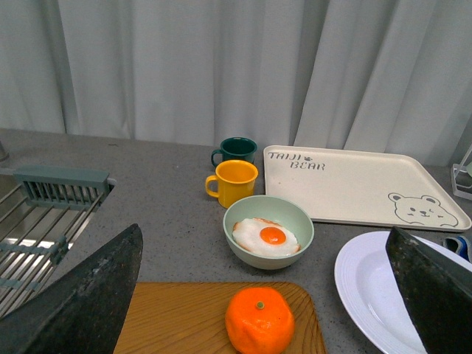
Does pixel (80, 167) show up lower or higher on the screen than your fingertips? higher
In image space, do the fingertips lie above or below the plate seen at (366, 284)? above
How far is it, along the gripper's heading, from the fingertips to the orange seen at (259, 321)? approximately 10.6 centimeters
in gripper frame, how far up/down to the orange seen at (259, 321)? 20.2 centimeters down
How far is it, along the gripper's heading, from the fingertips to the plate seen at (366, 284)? approximately 20.2 centimeters
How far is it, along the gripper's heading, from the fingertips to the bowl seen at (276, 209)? approximately 32.2 centimeters
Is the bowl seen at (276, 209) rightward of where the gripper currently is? yes
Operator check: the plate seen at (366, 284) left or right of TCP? right
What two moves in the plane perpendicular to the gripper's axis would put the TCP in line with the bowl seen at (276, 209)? 5.8 centimeters right, 21.9 centimeters down
